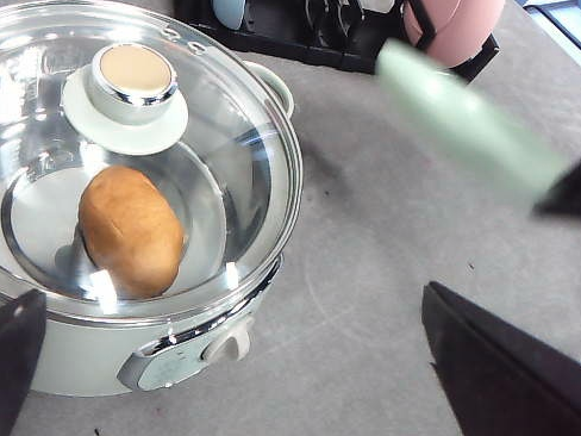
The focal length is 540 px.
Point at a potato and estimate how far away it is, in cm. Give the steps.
Pixel: (130, 226)
Endpoints: (90, 183), (172, 282)
Size in the image = sqrt((172 - 90)^2 + (282 - 183)^2) = 129 px
Actual size ≈ 8.3 cm
Distance from the camera = focal length * actual size / size in the image = 540 * 8.3 / 129 = 34.7 cm
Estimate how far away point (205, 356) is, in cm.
32.3
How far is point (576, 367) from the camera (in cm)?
8.7
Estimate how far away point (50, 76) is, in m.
0.399
